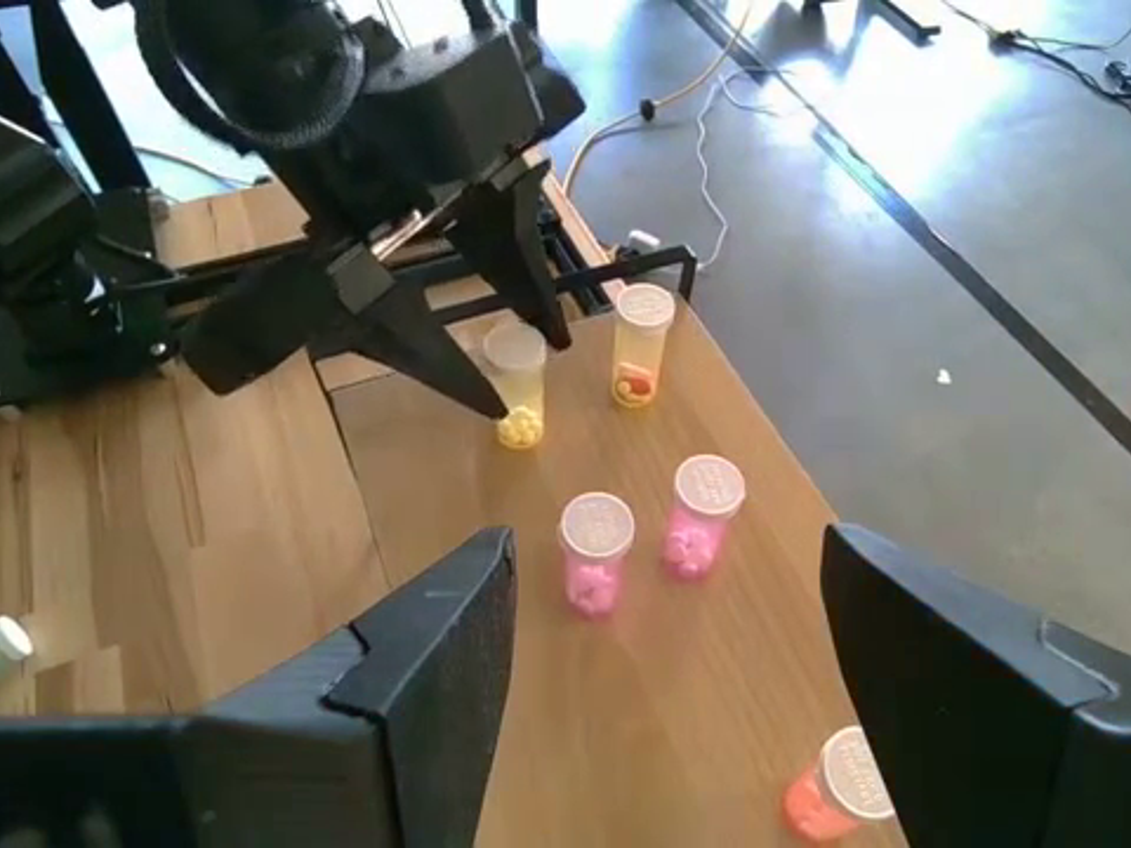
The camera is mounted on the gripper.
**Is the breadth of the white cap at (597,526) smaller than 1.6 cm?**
no

